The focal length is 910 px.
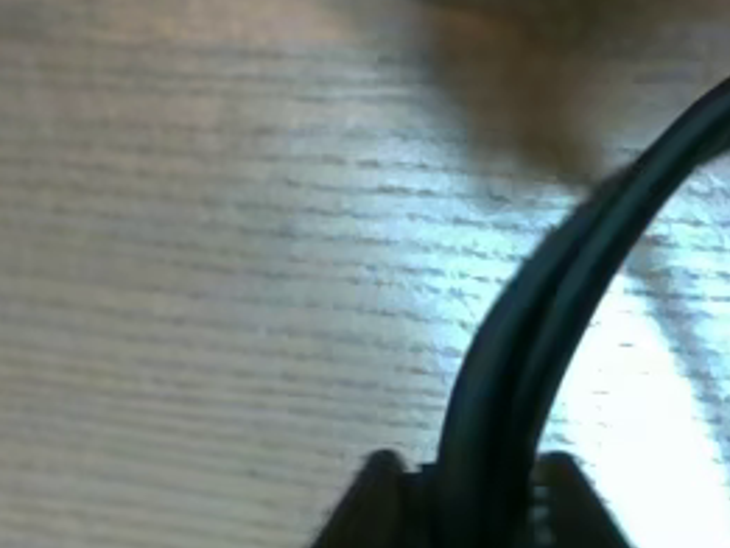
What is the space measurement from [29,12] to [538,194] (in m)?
0.073

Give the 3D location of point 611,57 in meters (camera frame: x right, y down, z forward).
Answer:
(0.031, -0.027, 0.108)

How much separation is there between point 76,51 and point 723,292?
0.094m

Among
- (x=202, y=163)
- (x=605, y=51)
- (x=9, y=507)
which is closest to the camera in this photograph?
(x=605, y=51)

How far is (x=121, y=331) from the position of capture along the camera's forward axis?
148 mm

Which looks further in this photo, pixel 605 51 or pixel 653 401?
pixel 653 401

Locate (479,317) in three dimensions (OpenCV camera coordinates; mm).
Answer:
(17, 6, 131)

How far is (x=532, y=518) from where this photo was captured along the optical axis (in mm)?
81

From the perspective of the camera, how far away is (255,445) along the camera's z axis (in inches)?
6.03

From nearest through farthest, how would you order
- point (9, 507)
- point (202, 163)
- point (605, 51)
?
point (605, 51) < point (202, 163) < point (9, 507)

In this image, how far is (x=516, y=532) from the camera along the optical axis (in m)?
0.085

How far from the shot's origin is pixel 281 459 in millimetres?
153

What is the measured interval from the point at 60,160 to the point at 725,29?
9.4 cm

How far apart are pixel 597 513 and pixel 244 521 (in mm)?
95

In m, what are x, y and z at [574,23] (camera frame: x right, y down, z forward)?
(0.026, -0.031, 0.108)

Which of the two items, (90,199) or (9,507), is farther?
(9,507)

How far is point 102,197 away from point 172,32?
29 millimetres

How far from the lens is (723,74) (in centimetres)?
10.6

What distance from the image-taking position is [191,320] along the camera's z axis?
0.144m

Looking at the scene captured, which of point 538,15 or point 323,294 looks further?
point 323,294

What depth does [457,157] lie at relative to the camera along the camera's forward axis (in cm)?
12.0

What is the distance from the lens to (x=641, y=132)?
112 millimetres

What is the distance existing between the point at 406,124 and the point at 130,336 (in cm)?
5.9
